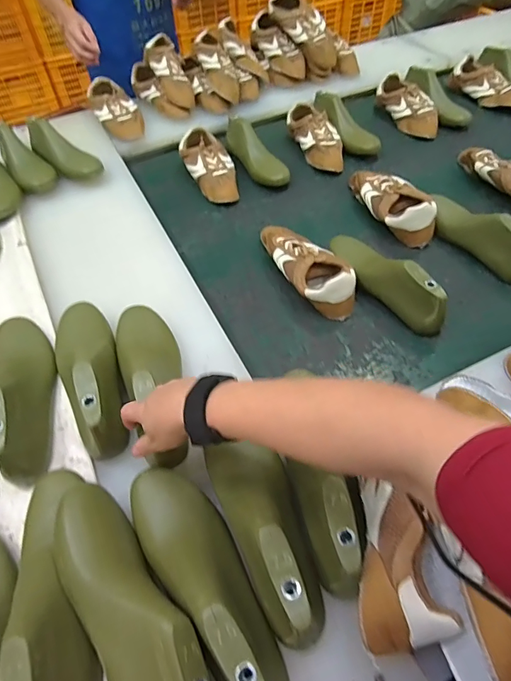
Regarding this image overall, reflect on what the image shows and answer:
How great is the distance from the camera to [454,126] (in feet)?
3.464

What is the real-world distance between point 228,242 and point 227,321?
20.1 centimetres

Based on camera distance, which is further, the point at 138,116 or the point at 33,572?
the point at 138,116

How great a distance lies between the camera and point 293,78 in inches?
43.94

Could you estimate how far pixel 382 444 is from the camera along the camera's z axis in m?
0.257

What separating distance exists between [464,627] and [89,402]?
1.368 ft

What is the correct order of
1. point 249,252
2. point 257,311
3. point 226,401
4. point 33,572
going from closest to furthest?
point 226,401, point 33,572, point 257,311, point 249,252

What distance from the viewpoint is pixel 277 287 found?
74.5 cm

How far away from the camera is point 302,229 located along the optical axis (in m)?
0.859

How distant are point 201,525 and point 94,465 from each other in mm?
169

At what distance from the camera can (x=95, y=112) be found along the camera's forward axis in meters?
1.028

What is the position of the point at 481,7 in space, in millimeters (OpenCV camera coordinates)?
(881, -1300, 1625)

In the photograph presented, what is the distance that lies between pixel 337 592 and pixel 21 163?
0.971 m

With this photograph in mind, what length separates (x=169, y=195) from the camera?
36.83 inches

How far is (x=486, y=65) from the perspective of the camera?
1.168m

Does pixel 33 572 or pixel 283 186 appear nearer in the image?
pixel 33 572

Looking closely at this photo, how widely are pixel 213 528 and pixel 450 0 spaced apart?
6.632 feet

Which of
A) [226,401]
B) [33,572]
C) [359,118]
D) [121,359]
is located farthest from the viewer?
[359,118]

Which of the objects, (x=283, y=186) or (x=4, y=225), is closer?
(x=4, y=225)

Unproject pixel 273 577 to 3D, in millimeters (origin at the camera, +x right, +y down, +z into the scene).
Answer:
(16, 200, 366)

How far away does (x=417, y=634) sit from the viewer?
342 millimetres

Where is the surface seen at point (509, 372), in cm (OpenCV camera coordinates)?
(33.5, 4.1, 56.3)

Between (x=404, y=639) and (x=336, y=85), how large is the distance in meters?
1.287
